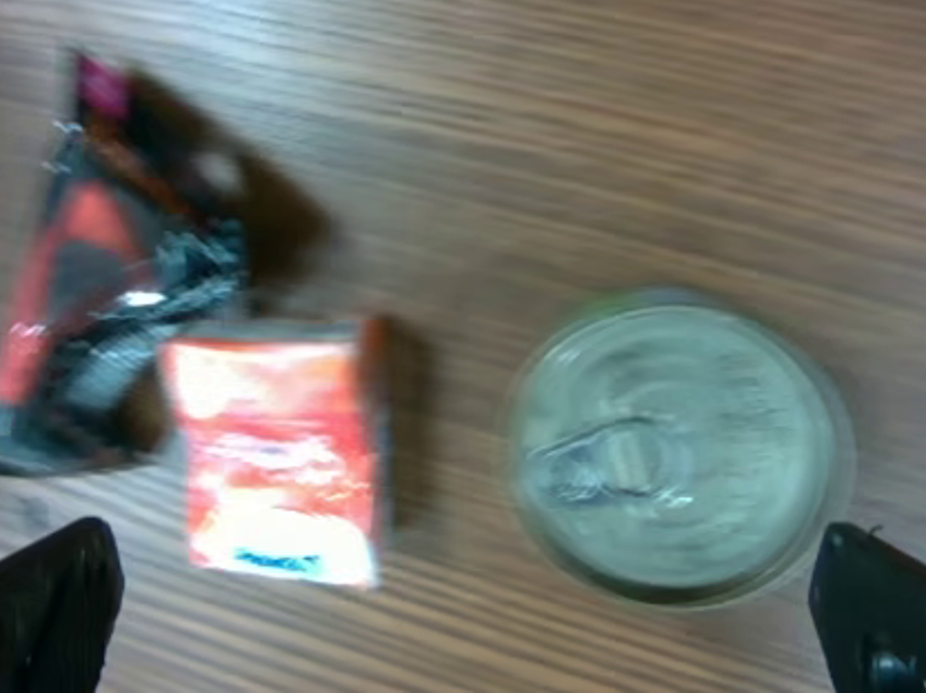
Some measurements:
the can L-R distance from jaws (centimeters; positive means right): +5.8
the can depth estimate (centimeters): 19.9
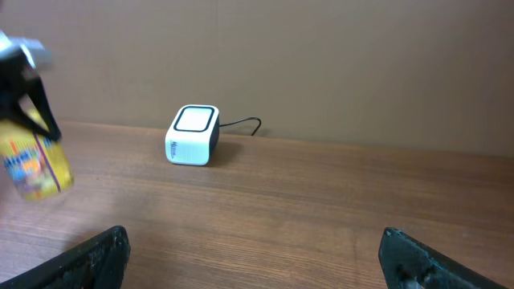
the yellow bottle L-R distance from jaws (centimeters; count right as positive): -25.6
the yellow bottle depth estimate (centimeters): 30.2
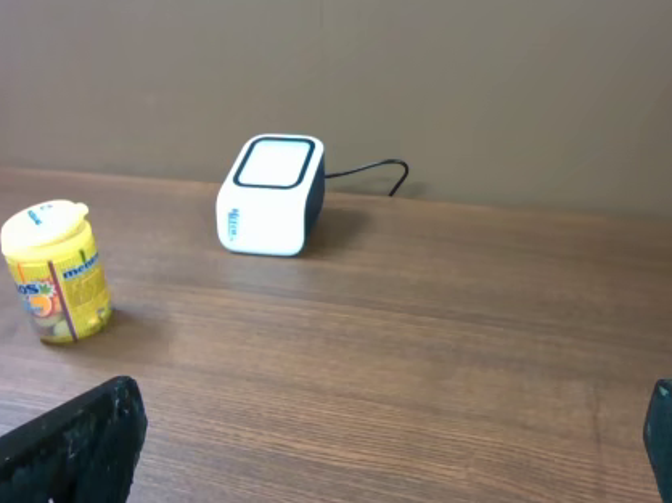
the can L-R distance from jaws (centimeters; use signs: + is right): -24.4
the can depth estimate (centimeters): 36.2
